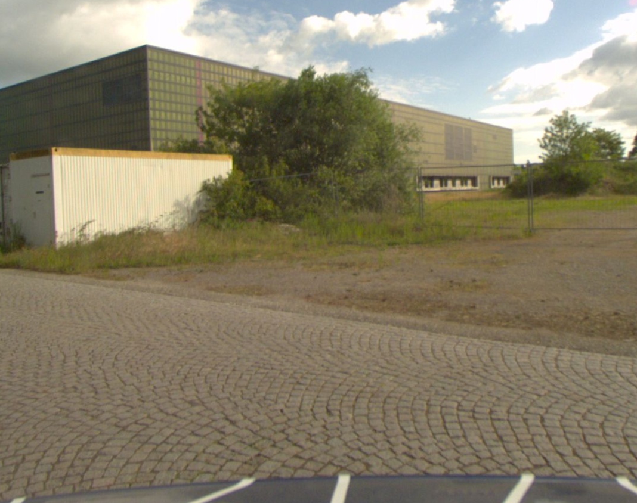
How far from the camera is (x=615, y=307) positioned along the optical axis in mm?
7032

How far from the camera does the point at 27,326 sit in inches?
298

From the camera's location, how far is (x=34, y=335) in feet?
22.4

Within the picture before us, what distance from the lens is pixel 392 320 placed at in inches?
279

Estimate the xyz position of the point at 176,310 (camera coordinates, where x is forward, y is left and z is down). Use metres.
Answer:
(7.90, 1.98, 0.81)

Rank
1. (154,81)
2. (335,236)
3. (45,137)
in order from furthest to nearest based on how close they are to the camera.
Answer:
(45,137) > (154,81) > (335,236)

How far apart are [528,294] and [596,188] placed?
4509 centimetres

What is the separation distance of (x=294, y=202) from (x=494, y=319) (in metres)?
13.4

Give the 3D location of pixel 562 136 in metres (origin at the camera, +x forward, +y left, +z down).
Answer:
(48.44, -22.67, -10.68)

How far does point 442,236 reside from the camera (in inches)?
610

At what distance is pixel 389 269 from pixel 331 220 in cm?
764

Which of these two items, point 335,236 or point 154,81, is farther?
point 154,81

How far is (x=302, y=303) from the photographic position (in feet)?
26.2

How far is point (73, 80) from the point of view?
3702 centimetres

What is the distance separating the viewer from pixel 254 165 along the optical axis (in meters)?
20.4

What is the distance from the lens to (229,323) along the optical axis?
275 inches

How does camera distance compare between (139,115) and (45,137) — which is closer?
(139,115)

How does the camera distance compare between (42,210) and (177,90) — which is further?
(177,90)

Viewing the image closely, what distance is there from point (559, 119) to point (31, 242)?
46545mm

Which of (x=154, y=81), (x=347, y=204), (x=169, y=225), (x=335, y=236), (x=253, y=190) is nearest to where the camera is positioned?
(x=335, y=236)

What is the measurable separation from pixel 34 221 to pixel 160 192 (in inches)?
132

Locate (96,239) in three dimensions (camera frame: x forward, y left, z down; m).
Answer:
(14.85, 5.89, -0.36)

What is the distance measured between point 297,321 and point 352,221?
10969 millimetres
